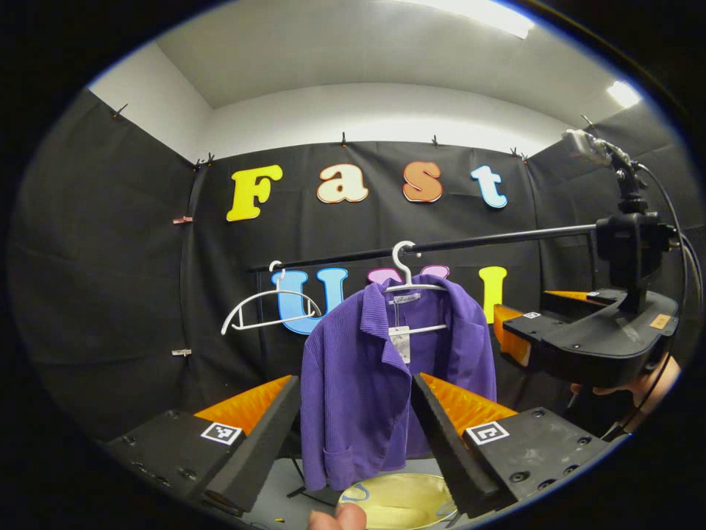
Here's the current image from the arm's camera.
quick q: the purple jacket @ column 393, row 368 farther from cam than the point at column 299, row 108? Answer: Nope
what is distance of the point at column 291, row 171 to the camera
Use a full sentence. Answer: The estimated depth of the point at column 291, row 171 from the camera is 106.3 cm.
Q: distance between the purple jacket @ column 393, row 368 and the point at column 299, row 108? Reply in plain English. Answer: Straight-line distance, the purple jacket @ column 393, row 368 to the point at column 299, row 108: 208.6 cm.
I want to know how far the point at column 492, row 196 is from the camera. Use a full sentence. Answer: The estimated depth of the point at column 492, row 196 from the camera is 102.8 cm.
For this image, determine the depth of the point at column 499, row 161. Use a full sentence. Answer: Seen from the camera, the point at column 499, row 161 lies at a depth of 107.3 cm.
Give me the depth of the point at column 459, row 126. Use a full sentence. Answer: From where the picture was taken, the point at column 459, row 126 is about 140.5 cm away.
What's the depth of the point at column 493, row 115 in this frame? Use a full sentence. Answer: The point at column 493, row 115 is at a depth of 136.9 cm.
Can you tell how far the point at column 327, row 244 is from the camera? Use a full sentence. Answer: Looking through the camera, the point at column 327, row 244 is about 101.9 cm away.
